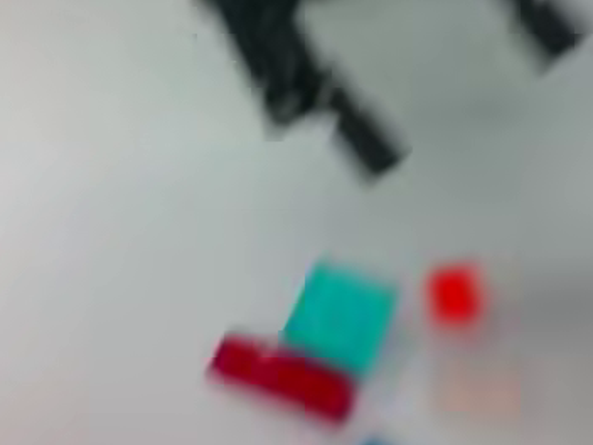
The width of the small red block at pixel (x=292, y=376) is 16 millimetres.
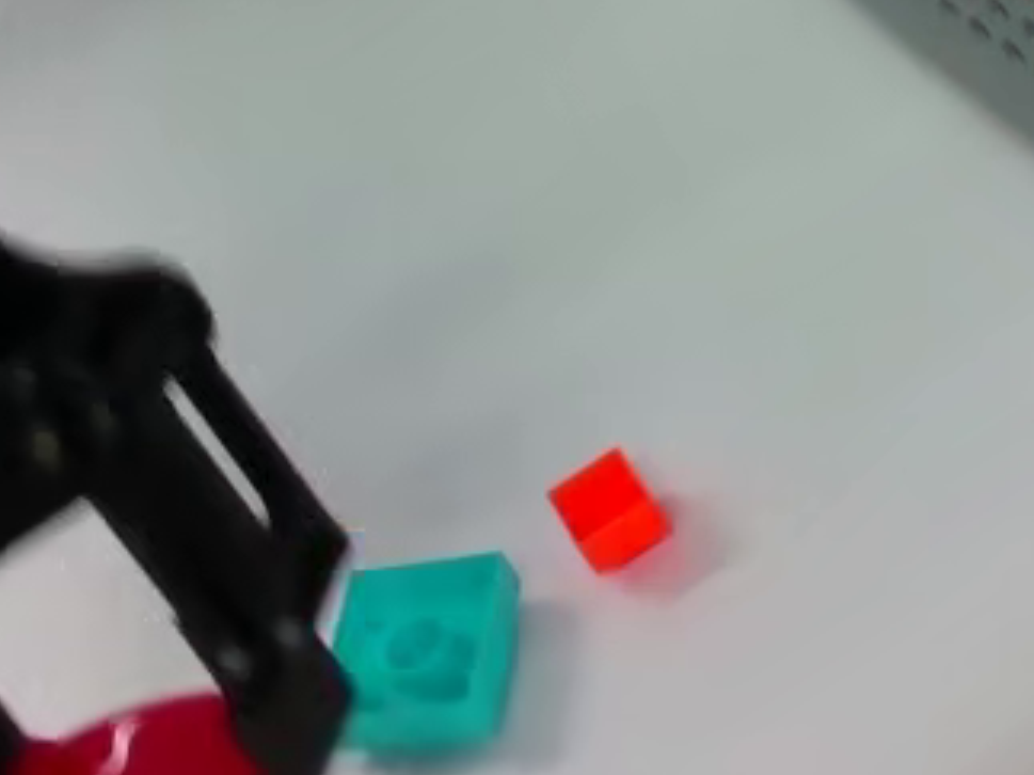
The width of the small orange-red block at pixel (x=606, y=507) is 15 millimetres.
